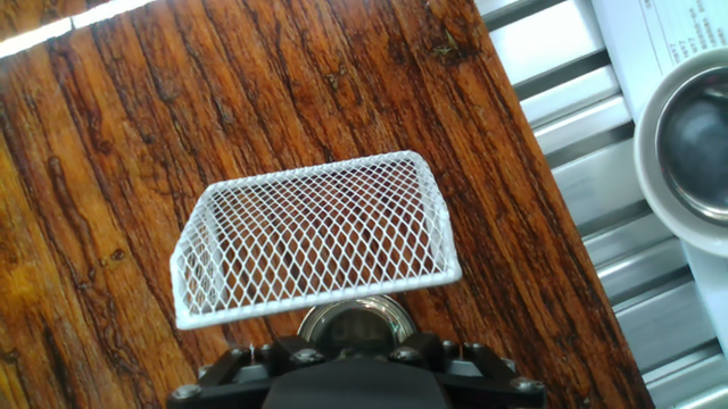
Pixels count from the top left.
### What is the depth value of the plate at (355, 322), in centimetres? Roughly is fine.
About 25 centimetres

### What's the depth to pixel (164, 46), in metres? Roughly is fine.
About 0.28 metres

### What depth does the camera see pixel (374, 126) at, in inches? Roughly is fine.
About 11 inches

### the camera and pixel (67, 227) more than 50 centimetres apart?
No

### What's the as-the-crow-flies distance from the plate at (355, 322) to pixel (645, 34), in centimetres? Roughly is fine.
About 22 centimetres

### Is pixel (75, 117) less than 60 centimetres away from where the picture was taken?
Yes

